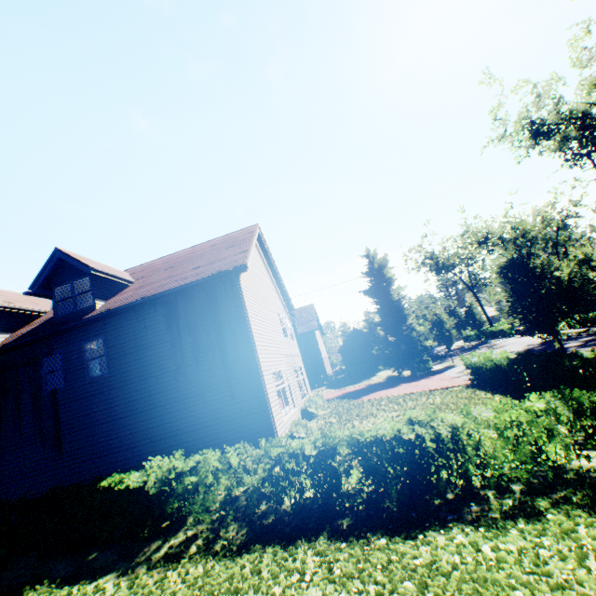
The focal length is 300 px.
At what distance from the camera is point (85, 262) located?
1291 centimetres

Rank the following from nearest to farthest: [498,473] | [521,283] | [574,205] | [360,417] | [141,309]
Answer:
[498,473] < [141,309] < [360,417] < [521,283] < [574,205]

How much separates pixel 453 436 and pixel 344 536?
3124 millimetres

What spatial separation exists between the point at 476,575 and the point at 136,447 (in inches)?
447

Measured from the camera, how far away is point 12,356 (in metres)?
12.9

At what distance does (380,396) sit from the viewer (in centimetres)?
2086

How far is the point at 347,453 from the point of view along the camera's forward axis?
6.37 m

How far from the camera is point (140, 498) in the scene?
6934 millimetres

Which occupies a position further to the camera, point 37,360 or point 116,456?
point 37,360

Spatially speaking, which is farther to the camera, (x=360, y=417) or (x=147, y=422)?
(x=360, y=417)

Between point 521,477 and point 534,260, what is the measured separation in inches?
511

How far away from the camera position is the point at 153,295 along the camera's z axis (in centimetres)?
1204

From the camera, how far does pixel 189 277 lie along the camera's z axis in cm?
1248

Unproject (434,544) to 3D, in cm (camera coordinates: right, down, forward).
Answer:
(212, 382, 462)

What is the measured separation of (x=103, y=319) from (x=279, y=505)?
10458 mm

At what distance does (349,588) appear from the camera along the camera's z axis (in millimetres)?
4062

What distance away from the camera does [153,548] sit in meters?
6.19

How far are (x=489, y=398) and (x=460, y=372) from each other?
40.2ft

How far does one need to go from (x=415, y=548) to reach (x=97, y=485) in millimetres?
7213

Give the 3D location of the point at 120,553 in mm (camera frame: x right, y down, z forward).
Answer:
(-3781, 5448, 6352)

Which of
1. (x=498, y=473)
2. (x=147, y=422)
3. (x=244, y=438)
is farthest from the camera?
(x=147, y=422)

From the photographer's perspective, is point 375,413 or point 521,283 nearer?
point 375,413

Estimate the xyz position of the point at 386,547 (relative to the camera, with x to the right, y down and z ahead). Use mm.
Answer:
(1412, 3954, 4730)
